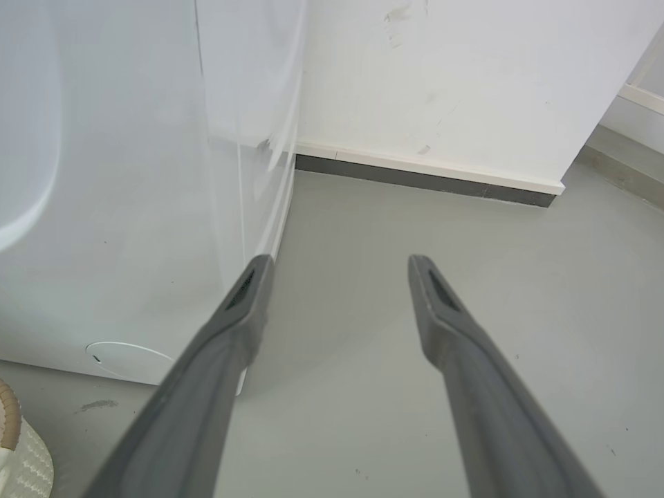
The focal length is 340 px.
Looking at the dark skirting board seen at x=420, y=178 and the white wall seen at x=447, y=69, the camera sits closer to the white wall.
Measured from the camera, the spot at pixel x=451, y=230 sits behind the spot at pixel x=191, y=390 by 716 millimeters.
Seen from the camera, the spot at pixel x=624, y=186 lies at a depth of 1069 millimeters.
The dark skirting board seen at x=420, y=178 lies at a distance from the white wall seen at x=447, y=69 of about 260 millimeters.
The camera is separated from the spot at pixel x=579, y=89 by 701 millimeters.
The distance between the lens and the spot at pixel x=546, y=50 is 656 millimeters.
